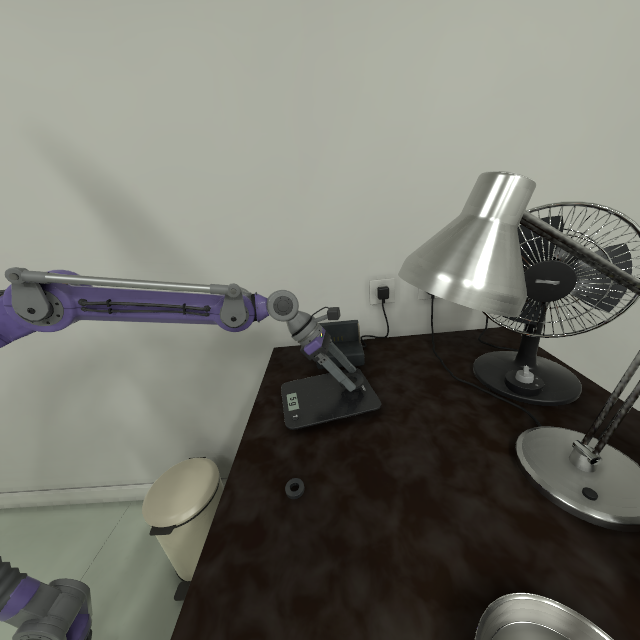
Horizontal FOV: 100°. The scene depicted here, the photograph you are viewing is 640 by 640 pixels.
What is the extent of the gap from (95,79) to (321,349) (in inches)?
35.10

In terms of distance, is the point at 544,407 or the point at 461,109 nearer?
the point at 544,407

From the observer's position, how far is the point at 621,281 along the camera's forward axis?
0.31 metres

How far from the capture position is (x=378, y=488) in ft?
1.44

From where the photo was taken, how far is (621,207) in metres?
0.78

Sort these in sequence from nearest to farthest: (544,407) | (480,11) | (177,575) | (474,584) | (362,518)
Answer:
(474,584) < (362,518) < (544,407) < (480,11) < (177,575)

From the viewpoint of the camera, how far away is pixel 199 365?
3.303 ft

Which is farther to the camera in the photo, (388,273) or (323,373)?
(388,273)

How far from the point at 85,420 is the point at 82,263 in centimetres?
69.8

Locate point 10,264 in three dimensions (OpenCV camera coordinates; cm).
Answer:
(-100.7, -18.1, 86.4)

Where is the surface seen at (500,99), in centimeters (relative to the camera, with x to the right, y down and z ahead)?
(46.2, -56.5, 68.0)

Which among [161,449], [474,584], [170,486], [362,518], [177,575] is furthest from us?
[161,449]

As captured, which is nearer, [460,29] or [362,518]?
[362,518]

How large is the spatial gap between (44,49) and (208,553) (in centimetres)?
115.9

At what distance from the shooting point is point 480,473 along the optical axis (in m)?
0.45

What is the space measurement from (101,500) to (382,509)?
62.53 inches

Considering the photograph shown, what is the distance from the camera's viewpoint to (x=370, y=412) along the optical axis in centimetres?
60.1

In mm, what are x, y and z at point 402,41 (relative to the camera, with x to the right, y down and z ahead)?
(199, -670, 639)

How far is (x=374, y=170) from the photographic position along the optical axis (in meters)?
0.75

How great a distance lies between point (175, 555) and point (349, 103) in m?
1.48

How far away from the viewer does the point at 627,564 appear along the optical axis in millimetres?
322

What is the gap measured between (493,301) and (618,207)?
3.078 ft

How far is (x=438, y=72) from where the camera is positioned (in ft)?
2.17
